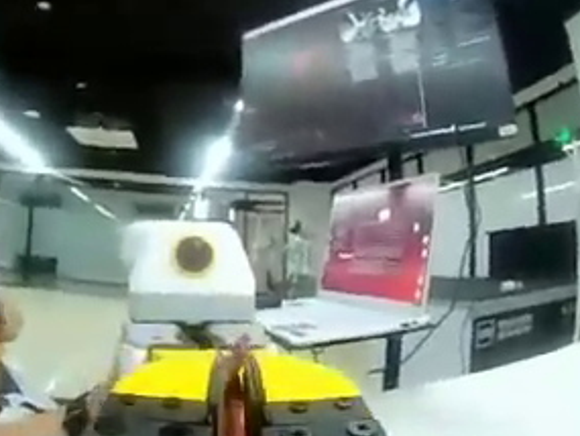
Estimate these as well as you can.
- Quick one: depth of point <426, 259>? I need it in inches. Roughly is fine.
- approximately 27 in
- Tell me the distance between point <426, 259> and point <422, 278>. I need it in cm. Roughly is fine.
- approximately 3 cm
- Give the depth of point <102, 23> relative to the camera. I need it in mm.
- approximately 2724 mm
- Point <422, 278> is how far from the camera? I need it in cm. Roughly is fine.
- approximately 69 cm
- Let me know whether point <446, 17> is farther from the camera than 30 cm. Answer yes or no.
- yes
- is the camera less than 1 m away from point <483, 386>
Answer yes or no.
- yes
